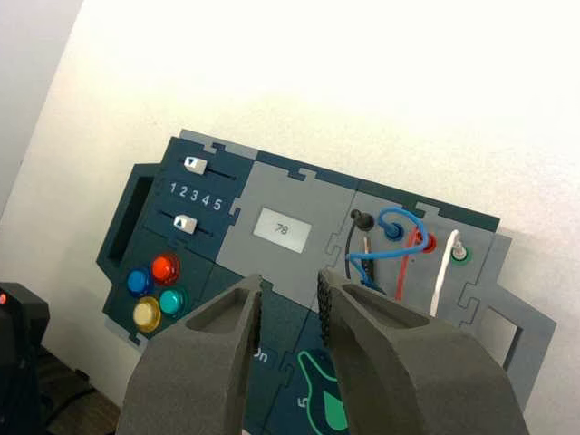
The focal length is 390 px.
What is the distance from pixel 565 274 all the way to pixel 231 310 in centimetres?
31.2

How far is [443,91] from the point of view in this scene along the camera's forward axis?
37.6 cm

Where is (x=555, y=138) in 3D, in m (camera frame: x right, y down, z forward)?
(0.222, -0.066, 0.332)

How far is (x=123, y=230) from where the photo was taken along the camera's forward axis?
0.400 m

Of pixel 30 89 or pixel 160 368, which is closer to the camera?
pixel 160 368

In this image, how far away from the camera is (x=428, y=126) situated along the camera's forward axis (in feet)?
1.234

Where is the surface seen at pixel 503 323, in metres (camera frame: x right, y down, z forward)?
(0.172, 0.085, 0.320)

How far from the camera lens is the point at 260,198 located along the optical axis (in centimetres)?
33.6

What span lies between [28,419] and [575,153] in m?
0.562

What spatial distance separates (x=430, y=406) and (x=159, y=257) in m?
0.323

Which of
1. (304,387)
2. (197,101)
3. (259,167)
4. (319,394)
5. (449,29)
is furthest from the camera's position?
(197,101)

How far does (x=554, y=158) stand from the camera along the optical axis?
329mm

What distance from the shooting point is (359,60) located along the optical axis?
419 mm

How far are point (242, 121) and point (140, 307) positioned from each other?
245mm

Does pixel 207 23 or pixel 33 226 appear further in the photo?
pixel 33 226

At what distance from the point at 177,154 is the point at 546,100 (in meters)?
0.338

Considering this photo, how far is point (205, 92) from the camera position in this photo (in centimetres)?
50.2

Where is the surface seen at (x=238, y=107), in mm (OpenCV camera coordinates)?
(-64, -137, 474)

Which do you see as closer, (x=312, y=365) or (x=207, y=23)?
(x=312, y=365)

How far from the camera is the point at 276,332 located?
307 mm

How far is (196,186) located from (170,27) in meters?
0.326

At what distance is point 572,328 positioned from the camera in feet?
0.996

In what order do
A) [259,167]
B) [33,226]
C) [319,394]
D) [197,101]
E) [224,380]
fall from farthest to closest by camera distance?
[33,226]
[197,101]
[259,167]
[319,394]
[224,380]
